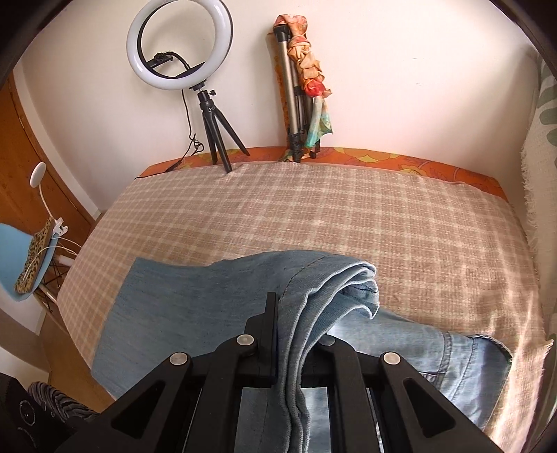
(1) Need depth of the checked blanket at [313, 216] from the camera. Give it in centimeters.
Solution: Looks like 34.1 centimeters.
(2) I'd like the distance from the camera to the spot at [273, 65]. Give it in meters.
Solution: The depth is 0.341 meters.
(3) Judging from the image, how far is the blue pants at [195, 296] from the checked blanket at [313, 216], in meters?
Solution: Looks like 0.216 meters.
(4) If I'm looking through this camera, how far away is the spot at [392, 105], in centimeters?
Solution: The camera is 33.4 centimeters from the spot at [392, 105].
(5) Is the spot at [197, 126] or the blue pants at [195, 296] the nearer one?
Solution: Going with the blue pants at [195, 296].
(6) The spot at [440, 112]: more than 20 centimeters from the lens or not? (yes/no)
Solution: Yes
